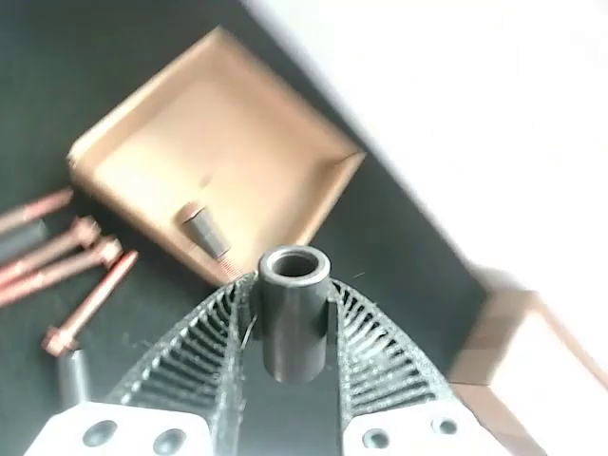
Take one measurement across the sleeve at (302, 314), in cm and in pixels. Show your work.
Real span ≈ 2.0 cm
Edges: (258, 314), (328, 314)
Span in pixels = 328 - 258 = 70 px
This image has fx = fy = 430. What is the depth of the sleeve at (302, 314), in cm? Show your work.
Depth = focal length × real span / span in pixels = 430 × 2.0 / 70 = 12.3 cm
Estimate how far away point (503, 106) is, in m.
0.343
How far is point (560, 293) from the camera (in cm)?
41.7
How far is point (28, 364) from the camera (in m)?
0.262
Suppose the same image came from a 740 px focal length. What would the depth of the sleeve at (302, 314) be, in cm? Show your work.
Depth = focal length × real span / span in pixels = 740 × 2.0 / 70 = 21.1 cm
